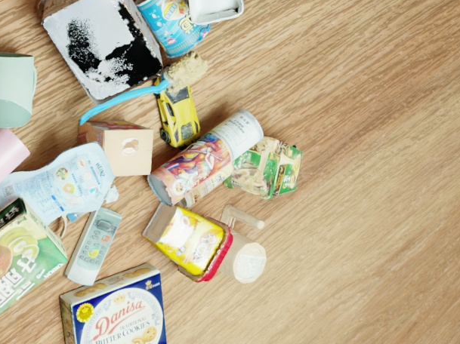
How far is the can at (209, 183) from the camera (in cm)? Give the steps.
Opposite edges: (180, 205), (233, 165)
Physical span across the line of sight ≈ 12.2 cm
Span in pixels = √((233 − 180)² + (205 − 165)²) = 66 px
Focal length ≈ 690 px
Depth = focal length × physical span / span in pixels = 690 × 12.2 / 66 = 127.5 cm
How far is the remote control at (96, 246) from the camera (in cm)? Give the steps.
Opposite edges: (109, 209), (76, 283)
Physical span across the line of sight ≈ 13.9 cm
Span in pixels = √((109 − 76)² + (283 − 209)²) = 81 px
Depth = focal length × physical span / span in pixels = 690 × 13.9 / 81 = 118.4 cm
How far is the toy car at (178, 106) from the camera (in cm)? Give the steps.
Opposite edges: (166, 67), (188, 145)
Physical span across the line of sight ≈ 14.4 cm
Span in pixels = √((188 − 166)² + (145 − 67)²) = 81 px
Depth = focal length × physical span / span in pixels = 690 × 14.4 / 81 = 122.7 cm
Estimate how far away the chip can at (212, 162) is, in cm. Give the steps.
Opposite edges: (155, 194), (259, 122)
Physical span across the line of sight ≈ 22.2 cm
Span in pixels = √((259 − 155)² + (194 − 122)²) = 126 px
Depth = focal length × physical span / span in pixels = 690 × 22.2 / 126 = 121.6 cm
